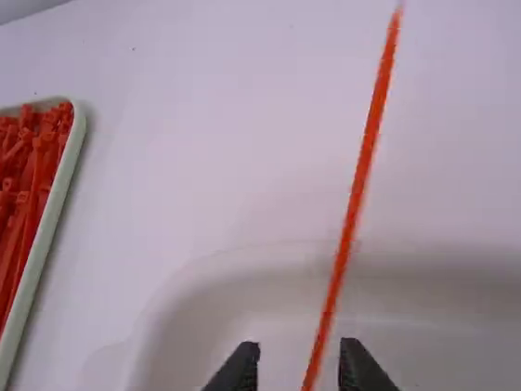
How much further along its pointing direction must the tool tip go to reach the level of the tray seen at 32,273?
Around 12.2 cm forward.
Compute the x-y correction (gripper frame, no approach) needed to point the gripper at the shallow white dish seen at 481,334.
It's 6.9 cm to the right and 2.4 cm down.
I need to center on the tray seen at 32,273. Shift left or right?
I'm going with left.
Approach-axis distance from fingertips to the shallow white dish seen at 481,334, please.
The shallow white dish seen at 481,334: 3.6 cm.
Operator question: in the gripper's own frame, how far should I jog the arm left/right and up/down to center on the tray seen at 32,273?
The sideways and vertical offset from the gripper's axis to the tray seen at 32,273 is 17.0 cm to the left and 5.3 cm down.
